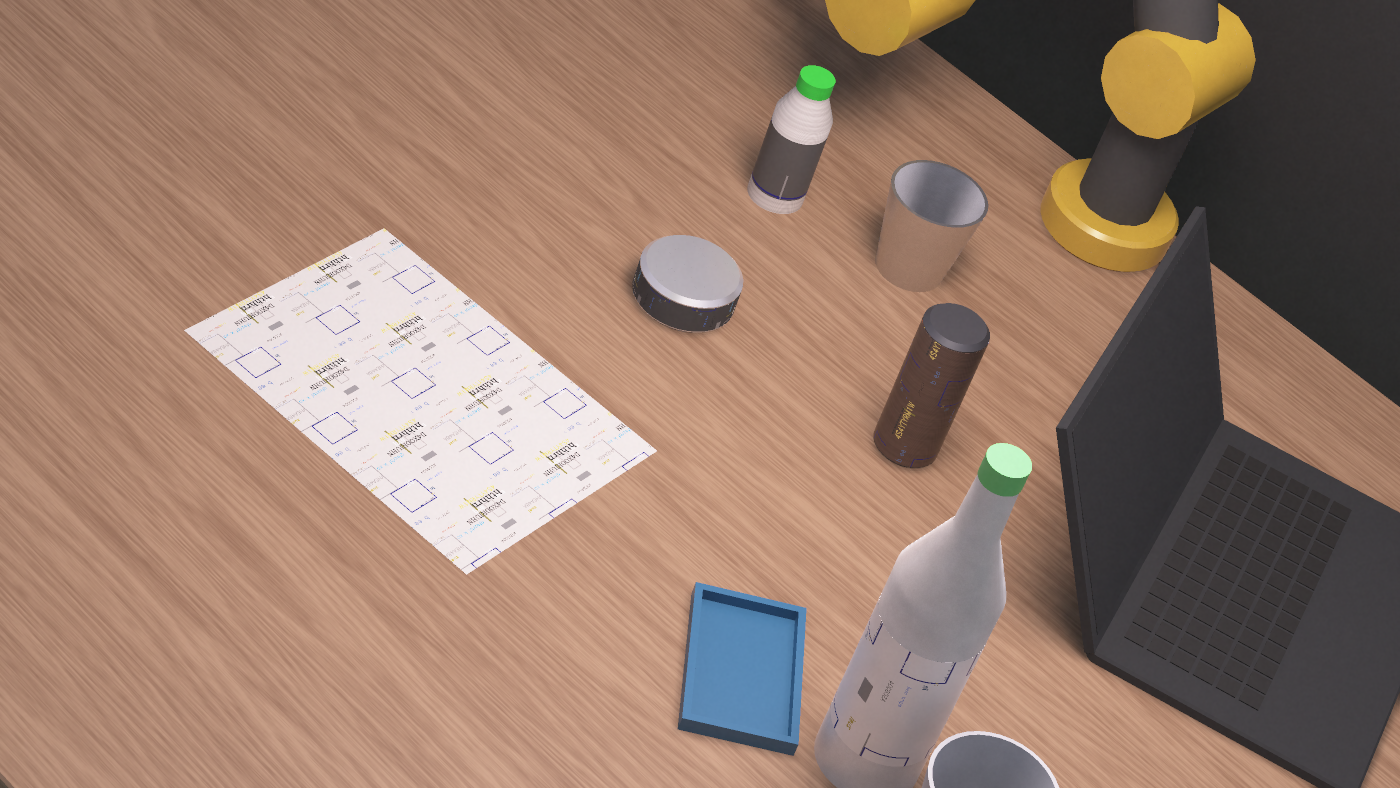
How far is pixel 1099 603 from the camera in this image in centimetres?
201.2

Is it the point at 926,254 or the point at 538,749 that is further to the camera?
the point at 926,254

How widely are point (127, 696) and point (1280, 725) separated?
2.737ft

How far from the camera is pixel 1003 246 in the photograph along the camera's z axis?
235.7 centimetres

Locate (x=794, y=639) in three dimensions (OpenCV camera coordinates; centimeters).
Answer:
(6.8, 17.6, 195.4)

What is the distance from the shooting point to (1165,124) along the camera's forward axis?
2263mm

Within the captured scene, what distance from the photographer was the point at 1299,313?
2.512 m

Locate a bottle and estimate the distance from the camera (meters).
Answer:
(923, 638), 1.760 meters

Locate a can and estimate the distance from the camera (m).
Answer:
(931, 385), 2.060 m

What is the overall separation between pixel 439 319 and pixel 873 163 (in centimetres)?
47.8

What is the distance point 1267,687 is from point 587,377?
0.563m

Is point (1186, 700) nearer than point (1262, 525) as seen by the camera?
Yes

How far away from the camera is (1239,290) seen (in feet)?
7.875

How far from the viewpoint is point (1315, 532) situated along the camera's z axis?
7.136 ft

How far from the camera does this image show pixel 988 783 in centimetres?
181.7

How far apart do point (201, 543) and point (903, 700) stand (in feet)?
1.622

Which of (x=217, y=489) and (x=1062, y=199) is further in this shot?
(x=1062, y=199)

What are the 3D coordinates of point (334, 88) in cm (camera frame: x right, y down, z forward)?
(-30.4, -25.4, 227.5)

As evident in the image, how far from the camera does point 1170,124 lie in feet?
7.414
